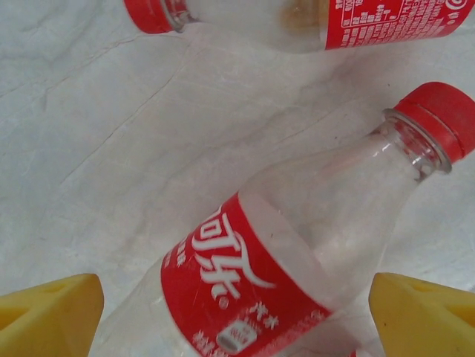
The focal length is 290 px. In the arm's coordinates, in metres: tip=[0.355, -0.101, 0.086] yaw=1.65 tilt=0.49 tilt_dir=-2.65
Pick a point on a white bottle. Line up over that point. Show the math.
White bottle: at (205, 309)
Where the gripper would land: (237, 286)
Error right in the image ≈ -0.012 m
Error up in the image ≈ -0.009 m
Image right, in the arm's axes = (cos(yaw), sin(yaw)) = (cos(1.65), sin(1.65)) = (-0.079, 0.997)
Image up, in the arm's axes = (-sin(yaw), cos(yaw)) = (-0.997, -0.079)
Move = error right × image right + error up × image up = -0.012 × (-0.079, 0.997) + (-0.009) × (-0.997, -0.079) = (0.010, -0.011) m
Target = tip + move = (0.355, -0.101) + (0.010, -0.011) = (0.365, -0.112) m
Length of the move = √(0.010² + (-0.011)²) = 0.015 m
Already lined up (within 0.02 m)? 0.015 < 0.02, so yes
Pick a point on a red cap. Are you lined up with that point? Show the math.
Red cap: at (442, 109)
Where the gripper would land: (237, 286)
Error right in the image ≈ 0.067 m
Error up in the image ≈ 0.057 m
Image right, in the arm's axes = (cos(yaw), sin(yaw)) = (cos(1.65), sin(1.65)) = (-0.079, 0.997)
Image up, in the arm's axes = (-sin(yaw), cos(yaw)) = (-0.997, -0.079)
Move = error right × image right + error up × image up = 0.067 × (-0.079, 0.997) + 0.057 × (-0.997, -0.079) = (-0.062, 0.062) m
Target = tip + move = (0.355, -0.101) + (-0.062, 0.062) = (0.293, -0.039) m
Length of the move = √((-0.062)² + 0.062²) = 0.088 m
Lined up (within 0.02 m)? 0.088 ≥ 0.02, so no
